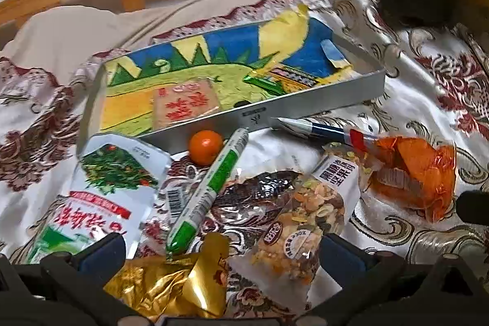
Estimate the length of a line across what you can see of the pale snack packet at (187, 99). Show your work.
True size ≈ 7.4 cm
Endpoints: (152, 110), (215, 91)
Size in the image = √((215 - 152)² + (110 - 91)²) = 66 px
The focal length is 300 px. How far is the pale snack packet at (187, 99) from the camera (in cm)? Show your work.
Depth = focal length × true size / size in the image = 300 × 7.4 / 66 = 33.6 cm
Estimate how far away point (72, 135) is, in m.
0.36
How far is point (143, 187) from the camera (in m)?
0.26
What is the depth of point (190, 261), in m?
0.20
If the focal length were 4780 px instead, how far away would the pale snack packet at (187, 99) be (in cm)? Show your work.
Depth = focal length × true size / size in the image = 4780 × 7.4 / 66 = 535.9 cm
